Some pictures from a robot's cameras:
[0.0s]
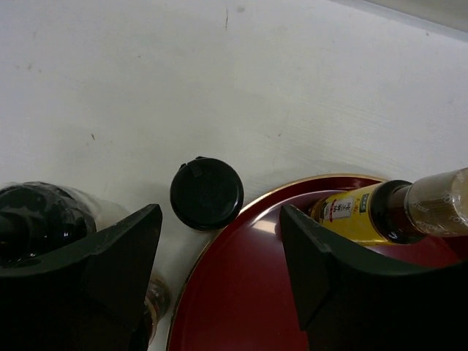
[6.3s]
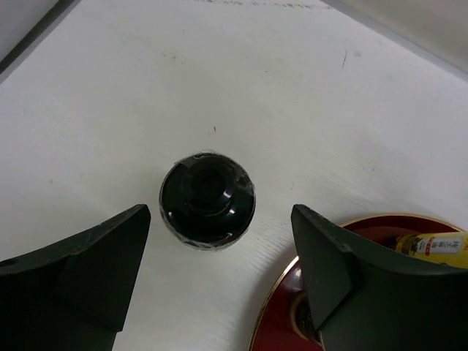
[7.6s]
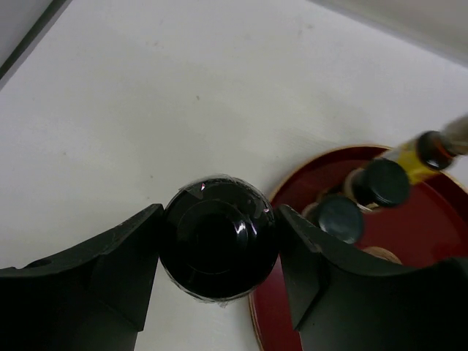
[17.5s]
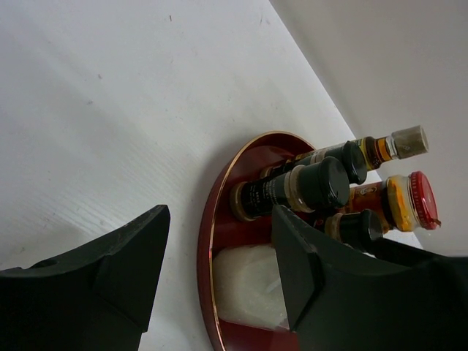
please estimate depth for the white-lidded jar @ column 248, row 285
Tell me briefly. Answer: Depth: 216 mm.
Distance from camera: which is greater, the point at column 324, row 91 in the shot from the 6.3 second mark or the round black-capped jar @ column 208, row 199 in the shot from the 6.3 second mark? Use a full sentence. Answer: The point at column 324, row 91 in the shot from the 6.3 second mark is farther.
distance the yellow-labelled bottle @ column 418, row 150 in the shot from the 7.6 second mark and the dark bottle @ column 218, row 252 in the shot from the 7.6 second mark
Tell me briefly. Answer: The distance is about 218 mm.
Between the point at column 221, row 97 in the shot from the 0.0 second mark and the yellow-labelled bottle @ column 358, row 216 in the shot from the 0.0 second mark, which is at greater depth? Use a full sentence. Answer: The point at column 221, row 97 in the shot from the 0.0 second mark, it's more distant.
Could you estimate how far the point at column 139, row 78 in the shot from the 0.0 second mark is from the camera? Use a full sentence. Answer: The point at column 139, row 78 in the shot from the 0.0 second mark sits about 279 mm away.
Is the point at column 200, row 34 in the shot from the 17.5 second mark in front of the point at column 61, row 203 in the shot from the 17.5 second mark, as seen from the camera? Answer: No.
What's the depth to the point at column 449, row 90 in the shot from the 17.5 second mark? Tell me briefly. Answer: Somewhere near 478 mm.
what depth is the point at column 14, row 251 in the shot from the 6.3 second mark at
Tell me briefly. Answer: That's 246 mm.
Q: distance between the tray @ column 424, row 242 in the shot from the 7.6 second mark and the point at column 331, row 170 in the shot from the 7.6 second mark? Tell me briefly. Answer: Around 135 mm, point to point.
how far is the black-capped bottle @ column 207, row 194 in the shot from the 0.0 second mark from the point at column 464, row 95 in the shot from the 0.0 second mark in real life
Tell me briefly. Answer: 322 mm
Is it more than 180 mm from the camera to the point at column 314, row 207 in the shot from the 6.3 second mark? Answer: Yes.
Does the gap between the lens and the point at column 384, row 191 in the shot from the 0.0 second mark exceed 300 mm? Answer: No.
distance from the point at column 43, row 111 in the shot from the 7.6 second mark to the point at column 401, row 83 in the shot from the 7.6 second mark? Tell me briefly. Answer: roughly 466 mm
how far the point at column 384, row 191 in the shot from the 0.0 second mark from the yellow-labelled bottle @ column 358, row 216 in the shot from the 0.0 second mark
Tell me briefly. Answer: Around 22 mm, point to point.
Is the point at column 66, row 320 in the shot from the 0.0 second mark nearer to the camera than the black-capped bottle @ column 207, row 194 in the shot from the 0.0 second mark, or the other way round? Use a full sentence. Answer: Pretty sure it's the point at column 66, row 320 in the shot from the 0.0 second mark.
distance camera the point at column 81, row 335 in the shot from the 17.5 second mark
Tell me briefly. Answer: I'd say 69 mm.
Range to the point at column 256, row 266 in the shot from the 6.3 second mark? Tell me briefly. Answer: Estimated at 268 mm.
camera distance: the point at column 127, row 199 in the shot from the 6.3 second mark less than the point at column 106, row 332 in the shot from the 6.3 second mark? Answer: No.
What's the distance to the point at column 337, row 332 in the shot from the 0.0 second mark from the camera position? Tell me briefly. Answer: About 71 mm.
